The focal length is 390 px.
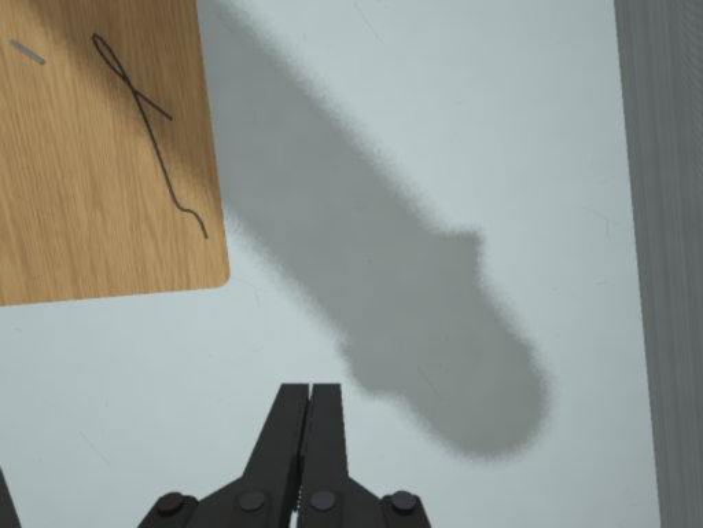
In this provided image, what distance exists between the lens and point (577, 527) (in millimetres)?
427

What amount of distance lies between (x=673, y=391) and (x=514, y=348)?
0.488 ft

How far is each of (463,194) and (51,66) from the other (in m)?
0.39

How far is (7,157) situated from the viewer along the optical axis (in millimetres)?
358

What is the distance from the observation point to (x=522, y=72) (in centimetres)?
36.1

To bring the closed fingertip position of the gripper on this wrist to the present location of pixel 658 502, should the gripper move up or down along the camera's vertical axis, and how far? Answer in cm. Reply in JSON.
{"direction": "down", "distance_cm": 21.5}

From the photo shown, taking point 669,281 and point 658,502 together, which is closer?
point 669,281

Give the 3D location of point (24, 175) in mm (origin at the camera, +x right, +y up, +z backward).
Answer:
(-303, 82, -360)

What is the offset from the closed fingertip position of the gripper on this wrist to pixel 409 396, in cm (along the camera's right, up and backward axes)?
(7.3, -9.1, -27.6)

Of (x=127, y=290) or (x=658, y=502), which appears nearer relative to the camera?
(x=127, y=290)

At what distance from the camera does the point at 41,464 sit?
0.40 metres

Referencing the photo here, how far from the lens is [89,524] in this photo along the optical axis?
16.22 inches

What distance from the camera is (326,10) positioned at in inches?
13.75

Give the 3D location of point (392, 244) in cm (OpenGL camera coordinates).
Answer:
(3.9, 1.9, -37.9)

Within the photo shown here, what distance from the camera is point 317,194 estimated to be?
1.218 feet

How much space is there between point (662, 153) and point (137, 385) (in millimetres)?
532

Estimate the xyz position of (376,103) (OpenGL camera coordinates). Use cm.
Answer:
(2.4, 14.8, -36.1)

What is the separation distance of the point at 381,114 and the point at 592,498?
461 mm

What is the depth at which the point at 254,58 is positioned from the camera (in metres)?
0.35

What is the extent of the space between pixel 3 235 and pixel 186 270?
0.564 feet

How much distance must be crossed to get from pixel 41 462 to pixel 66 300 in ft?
0.58

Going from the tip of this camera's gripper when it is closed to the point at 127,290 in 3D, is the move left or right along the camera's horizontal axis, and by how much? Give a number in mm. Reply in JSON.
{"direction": "left", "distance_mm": 205}

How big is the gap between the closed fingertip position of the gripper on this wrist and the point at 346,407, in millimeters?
294

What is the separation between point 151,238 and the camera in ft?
1.22
